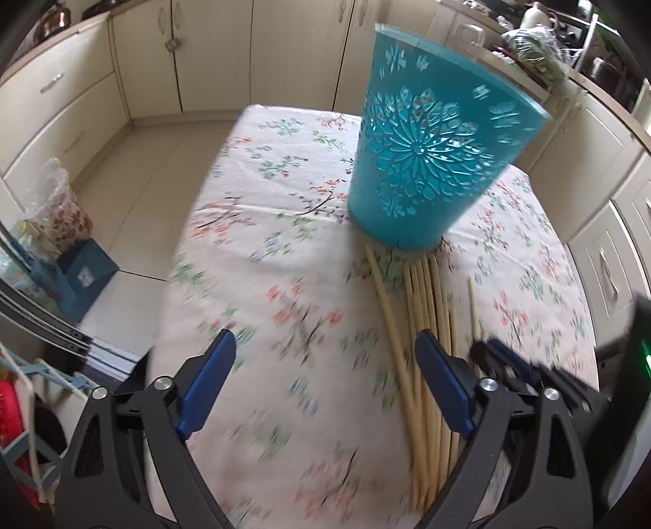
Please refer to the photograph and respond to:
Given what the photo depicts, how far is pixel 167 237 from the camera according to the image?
65.7cm

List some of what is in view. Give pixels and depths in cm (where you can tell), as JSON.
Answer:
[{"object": "blue box", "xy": [86, 277]}, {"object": "teal perforated basket", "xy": [427, 155], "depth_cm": 12.4}, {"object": "plastic bag", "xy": [57, 204]}, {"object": "floral tablecloth", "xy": [265, 265], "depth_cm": 18.2}]

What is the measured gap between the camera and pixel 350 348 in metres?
0.160

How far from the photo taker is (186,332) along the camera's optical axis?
14.5 cm

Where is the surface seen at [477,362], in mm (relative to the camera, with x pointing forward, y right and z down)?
(152, 116, 74)

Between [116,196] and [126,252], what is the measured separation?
319mm

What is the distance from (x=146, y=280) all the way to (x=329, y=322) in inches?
25.60

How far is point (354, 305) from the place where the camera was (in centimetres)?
17.7

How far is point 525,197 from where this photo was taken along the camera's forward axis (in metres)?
0.301

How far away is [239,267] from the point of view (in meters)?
0.177

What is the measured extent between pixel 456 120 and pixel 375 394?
0.167m

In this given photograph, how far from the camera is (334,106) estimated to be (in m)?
0.918

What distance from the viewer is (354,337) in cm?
16.5

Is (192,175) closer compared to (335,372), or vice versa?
(335,372)

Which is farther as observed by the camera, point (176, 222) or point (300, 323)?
point (176, 222)

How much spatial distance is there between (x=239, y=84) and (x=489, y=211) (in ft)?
3.482

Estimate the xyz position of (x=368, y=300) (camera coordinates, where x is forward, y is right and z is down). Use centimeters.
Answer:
(18.1, 3.3, 2.7)

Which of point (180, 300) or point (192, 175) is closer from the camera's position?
point (180, 300)
